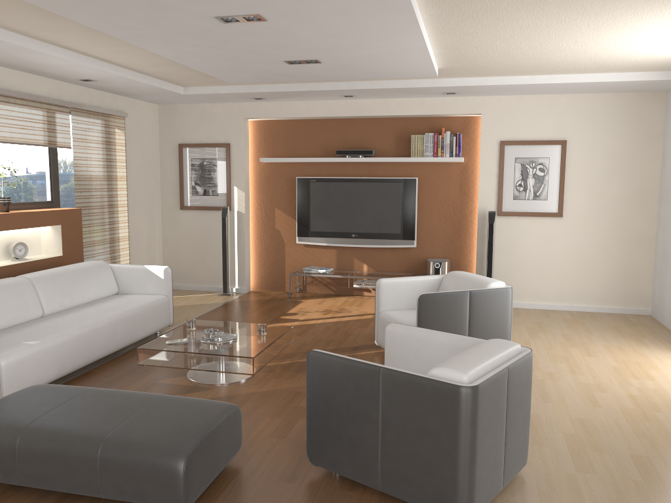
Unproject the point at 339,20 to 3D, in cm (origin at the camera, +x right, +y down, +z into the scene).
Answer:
(3, -145, 365)

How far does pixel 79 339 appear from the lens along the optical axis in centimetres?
442

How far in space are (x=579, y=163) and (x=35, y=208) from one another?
5966 mm

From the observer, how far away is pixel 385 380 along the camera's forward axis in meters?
2.67

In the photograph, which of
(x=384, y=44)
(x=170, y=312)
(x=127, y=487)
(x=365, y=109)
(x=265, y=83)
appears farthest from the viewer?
(x=365, y=109)

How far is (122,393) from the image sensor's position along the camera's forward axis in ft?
10.4

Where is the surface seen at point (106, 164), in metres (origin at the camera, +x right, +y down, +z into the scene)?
(-2.66, -1.01, 6.74)

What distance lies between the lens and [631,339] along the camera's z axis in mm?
5630

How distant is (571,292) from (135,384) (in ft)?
16.4

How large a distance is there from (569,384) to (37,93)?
5469 mm

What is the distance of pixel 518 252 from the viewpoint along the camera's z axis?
696 cm

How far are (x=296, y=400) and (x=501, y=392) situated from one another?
5.74ft

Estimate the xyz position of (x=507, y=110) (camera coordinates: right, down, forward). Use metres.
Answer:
(2.01, -1.65, 6.80)

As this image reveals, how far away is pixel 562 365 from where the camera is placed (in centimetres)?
483

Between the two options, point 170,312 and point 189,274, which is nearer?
point 170,312

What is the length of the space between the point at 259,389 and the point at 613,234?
4.64m

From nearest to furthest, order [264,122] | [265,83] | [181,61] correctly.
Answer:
1. [181,61]
2. [265,83]
3. [264,122]

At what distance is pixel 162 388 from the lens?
4.24 meters

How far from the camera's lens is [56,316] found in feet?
15.9

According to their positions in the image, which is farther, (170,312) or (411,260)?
(411,260)

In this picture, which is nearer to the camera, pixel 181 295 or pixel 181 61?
pixel 181 61

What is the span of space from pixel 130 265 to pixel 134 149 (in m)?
2.13

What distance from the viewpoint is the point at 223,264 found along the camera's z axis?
7.61 metres
